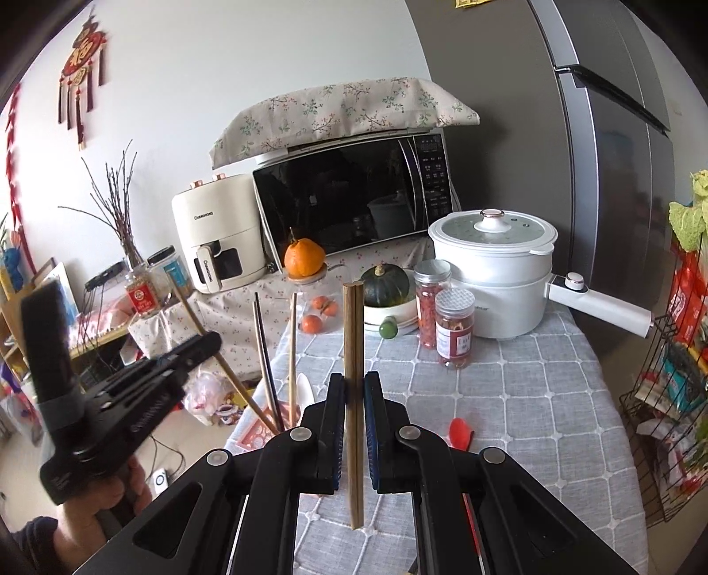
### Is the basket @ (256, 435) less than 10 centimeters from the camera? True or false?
False.

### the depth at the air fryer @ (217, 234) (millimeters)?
586 millimeters.

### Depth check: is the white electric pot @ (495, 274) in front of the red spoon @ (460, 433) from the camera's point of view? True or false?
False.

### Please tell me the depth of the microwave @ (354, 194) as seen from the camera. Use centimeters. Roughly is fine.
57 centimeters.

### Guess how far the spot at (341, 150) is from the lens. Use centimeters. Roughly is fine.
51 centimeters.

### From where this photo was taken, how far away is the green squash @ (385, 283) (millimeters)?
492 millimeters.

